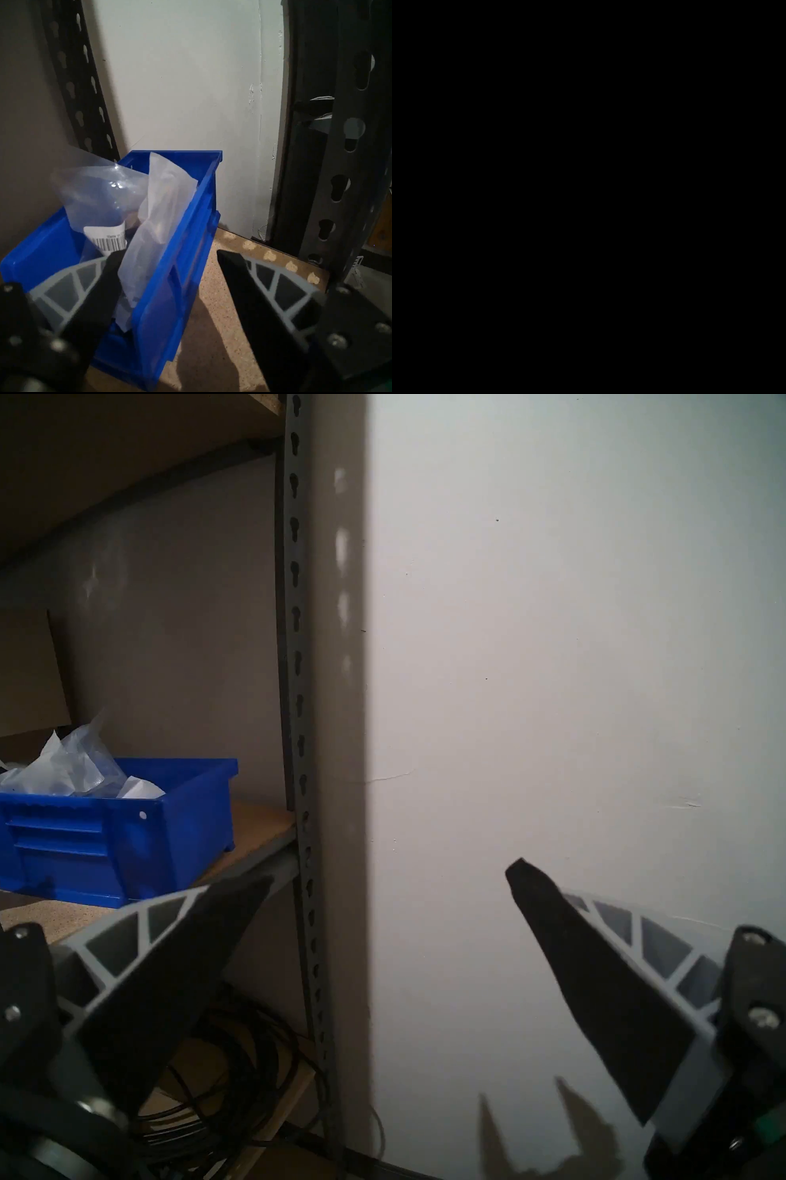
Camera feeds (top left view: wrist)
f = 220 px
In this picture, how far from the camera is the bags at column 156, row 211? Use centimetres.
11.7 centimetres or so.
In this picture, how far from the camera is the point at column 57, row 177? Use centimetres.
12.3 centimetres or so.
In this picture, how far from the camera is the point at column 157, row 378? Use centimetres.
11.3 centimetres or so.
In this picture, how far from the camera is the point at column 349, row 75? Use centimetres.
10.7 centimetres or so.
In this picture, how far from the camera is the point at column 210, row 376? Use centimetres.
11.8 centimetres or so.
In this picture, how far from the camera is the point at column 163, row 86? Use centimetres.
39.0 centimetres or so.
